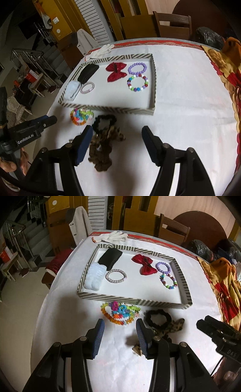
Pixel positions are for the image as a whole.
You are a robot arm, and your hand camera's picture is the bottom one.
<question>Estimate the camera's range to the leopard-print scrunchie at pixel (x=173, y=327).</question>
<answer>7.2in</answer>
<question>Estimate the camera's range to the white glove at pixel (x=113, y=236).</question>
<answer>16.2in</answer>
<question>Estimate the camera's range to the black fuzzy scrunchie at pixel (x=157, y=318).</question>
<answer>9.1in</answer>
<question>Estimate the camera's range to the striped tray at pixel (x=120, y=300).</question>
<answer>8.7in</answer>
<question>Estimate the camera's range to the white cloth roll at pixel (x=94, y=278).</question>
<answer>9.1in</answer>
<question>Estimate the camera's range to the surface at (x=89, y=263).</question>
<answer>10.4in</answer>
